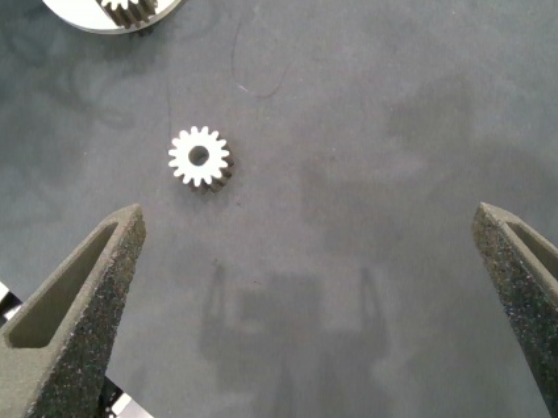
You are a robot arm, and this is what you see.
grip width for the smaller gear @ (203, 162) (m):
0.04
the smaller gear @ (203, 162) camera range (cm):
31
